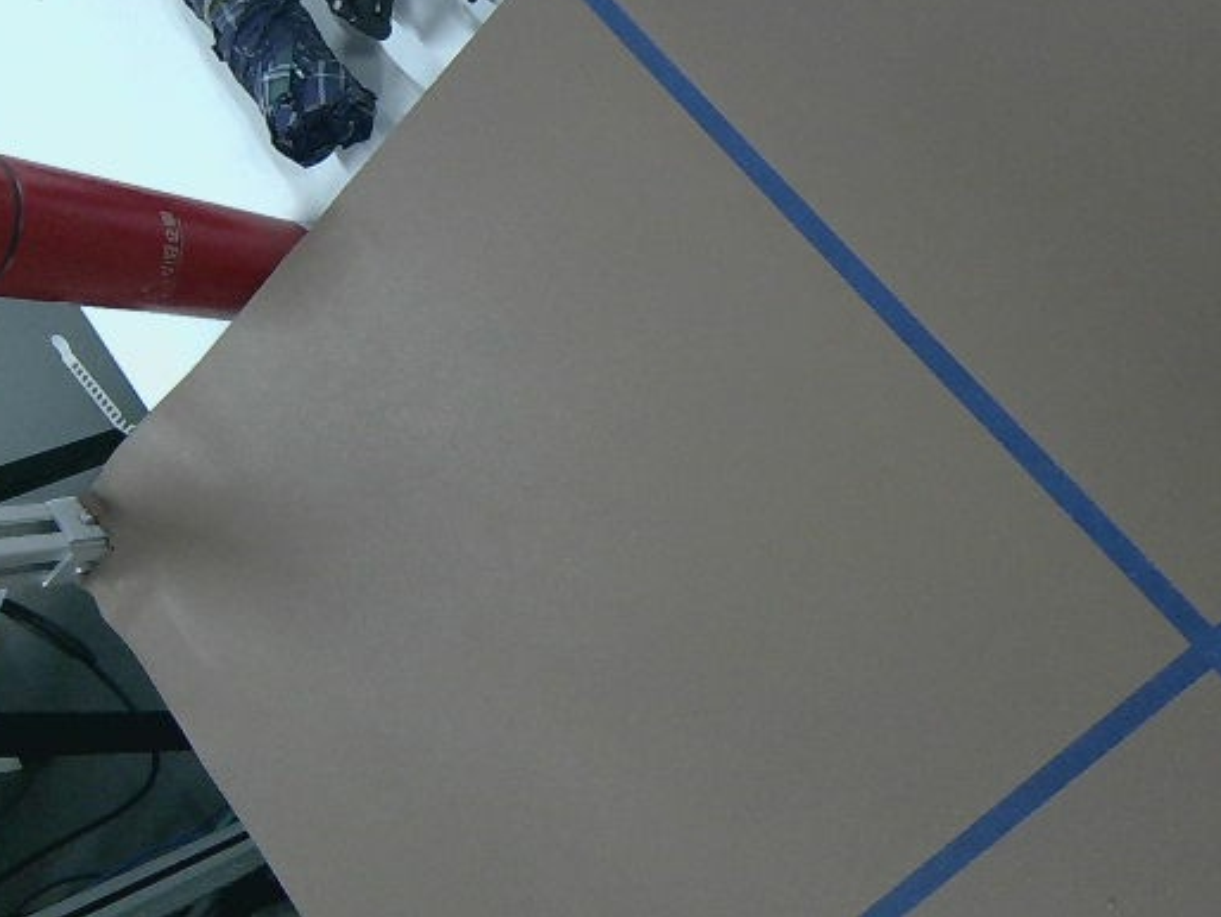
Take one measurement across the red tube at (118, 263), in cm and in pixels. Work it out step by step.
Real span ≈ 5.9 cm
Edges: (108, 306), (136, 188)
Apparent span = sqrt((136 - 108)^2 + (306 - 188)^2) = 121 px
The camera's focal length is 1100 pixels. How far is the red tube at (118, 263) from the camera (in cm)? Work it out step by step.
Distance from the camera = focal length * real span / apparent span = 1100 * 5.9 / 121 = 53.6 cm
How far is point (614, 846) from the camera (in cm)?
47.0
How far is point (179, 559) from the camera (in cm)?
55.5
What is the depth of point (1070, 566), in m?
0.414
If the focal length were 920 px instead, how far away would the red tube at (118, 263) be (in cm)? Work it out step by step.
Distance from the camera = focal length * real span / apparent span = 920 * 5.9 / 121 = 44.9 cm
